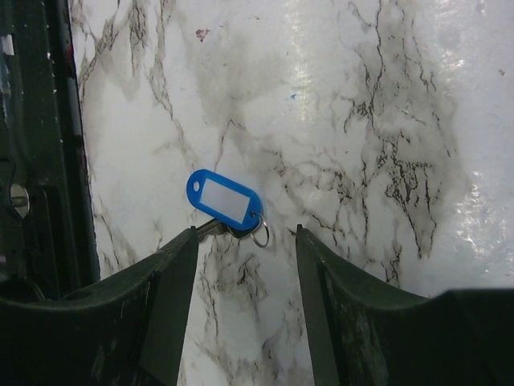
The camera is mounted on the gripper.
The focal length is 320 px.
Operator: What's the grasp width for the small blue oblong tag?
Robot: 0.9 in
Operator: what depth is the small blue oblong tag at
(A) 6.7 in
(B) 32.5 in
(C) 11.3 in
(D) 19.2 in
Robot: A
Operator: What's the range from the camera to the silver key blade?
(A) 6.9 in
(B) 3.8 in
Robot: A
